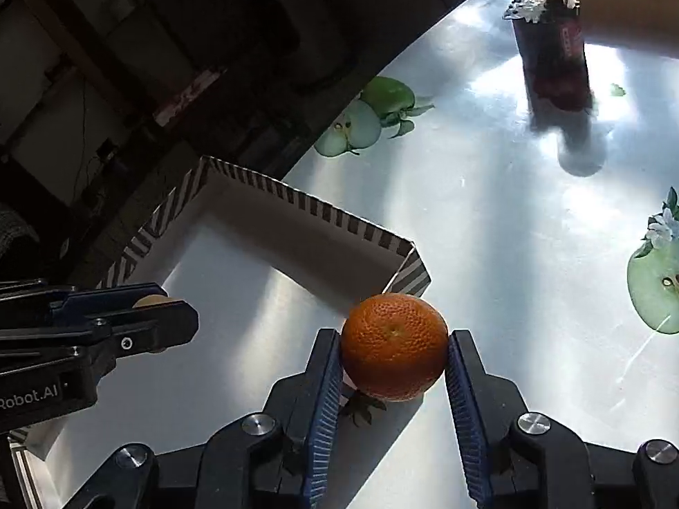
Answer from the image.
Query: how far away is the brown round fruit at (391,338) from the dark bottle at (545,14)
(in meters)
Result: About 0.281 meters
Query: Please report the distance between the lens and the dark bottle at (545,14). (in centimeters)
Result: About 27.5 centimeters
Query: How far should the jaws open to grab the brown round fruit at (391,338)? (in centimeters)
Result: About 2.9 centimeters
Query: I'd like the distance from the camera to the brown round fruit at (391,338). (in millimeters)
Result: About 111 millimeters
